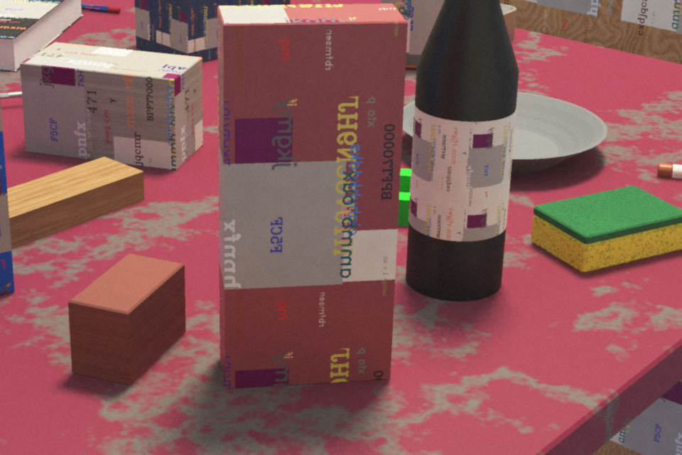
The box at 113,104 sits 101.0 centimeters from the camera.
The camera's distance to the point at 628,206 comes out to 90.9 centimeters.
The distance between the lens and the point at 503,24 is 78.6 centimeters.
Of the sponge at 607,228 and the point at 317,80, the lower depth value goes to the point at 317,80.
